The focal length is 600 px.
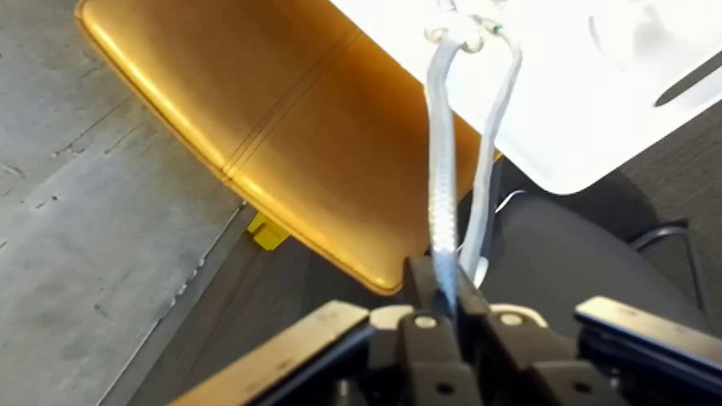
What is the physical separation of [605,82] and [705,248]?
1286 millimetres

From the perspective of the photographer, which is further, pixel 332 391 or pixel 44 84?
pixel 44 84

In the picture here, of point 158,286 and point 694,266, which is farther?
point 694,266

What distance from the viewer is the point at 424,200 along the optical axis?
576 millimetres

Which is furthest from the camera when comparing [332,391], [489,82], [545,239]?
[545,239]

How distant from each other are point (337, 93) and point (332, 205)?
0.120m

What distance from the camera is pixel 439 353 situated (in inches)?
4.45

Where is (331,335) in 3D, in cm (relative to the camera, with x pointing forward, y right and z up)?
(11.9, -0.6, -2.6)

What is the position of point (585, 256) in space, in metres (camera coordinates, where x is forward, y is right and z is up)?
(1.113, 0.407, -0.098)

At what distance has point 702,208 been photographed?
1.542 m

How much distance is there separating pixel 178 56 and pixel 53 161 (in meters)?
0.142

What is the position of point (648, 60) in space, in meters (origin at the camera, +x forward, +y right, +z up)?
(0.501, 0.229, 0.114)

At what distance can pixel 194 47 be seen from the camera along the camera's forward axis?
1.639 ft

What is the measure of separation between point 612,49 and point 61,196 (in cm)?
49.8

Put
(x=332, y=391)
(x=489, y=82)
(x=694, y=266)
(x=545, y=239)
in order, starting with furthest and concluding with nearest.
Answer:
(x=694, y=266) > (x=545, y=239) > (x=489, y=82) > (x=332, y=391)

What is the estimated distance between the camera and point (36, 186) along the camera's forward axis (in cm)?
48.0

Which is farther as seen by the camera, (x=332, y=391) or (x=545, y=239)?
(x=545, y=239)

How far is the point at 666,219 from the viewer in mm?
1580

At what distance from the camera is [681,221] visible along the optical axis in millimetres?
1565

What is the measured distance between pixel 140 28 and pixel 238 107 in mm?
96

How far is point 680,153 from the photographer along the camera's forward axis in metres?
1.473

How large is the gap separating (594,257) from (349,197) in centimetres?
72.9

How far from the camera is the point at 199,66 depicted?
49.5cm
